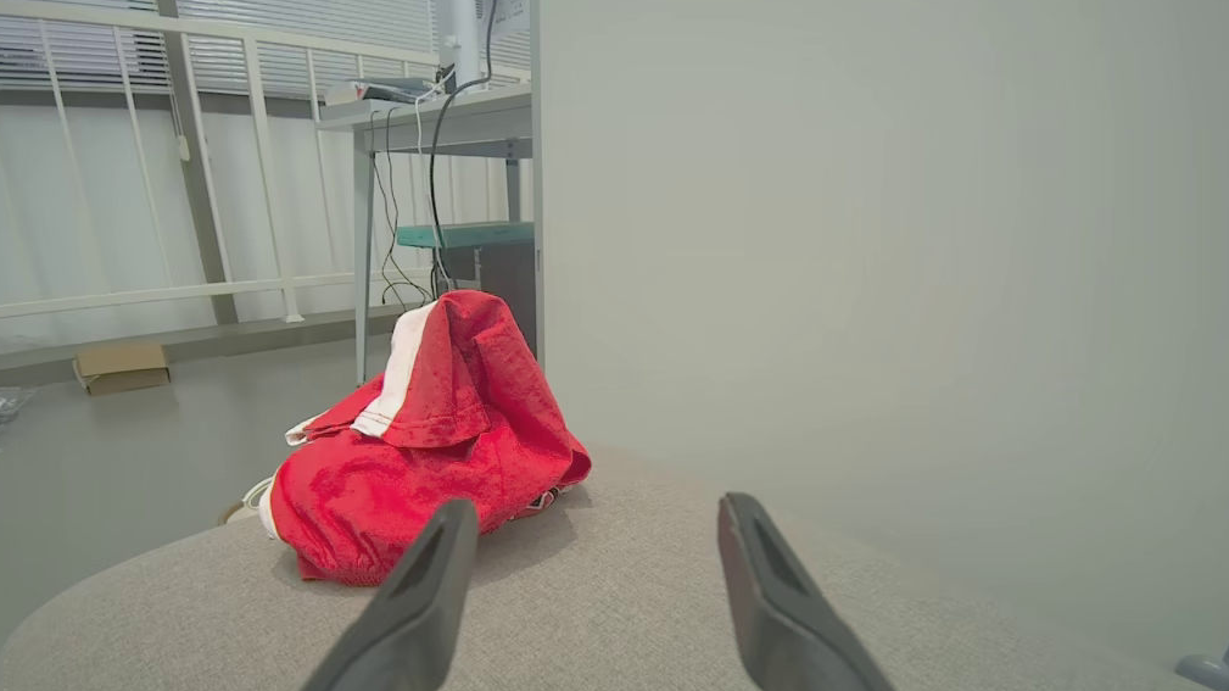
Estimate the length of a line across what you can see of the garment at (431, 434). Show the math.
Physical size ≈ 19.1 cm
Edges: (264, 525), (543, 374)
Size in pixels = √((543 - 264)² + (525 - 374)²) = 317 px
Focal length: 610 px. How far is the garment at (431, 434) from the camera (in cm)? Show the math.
Depth = focal length × physical size / size in pixels = 610 × 19.1 / 317 = 36.8 cm
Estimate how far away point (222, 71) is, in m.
1.725
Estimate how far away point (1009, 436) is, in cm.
58.3
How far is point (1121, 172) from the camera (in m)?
0.474
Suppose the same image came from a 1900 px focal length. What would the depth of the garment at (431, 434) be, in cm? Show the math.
Depth = focal length × physical size / size in pixels = 1900 × 19.1 / 317 = 114.5 cm
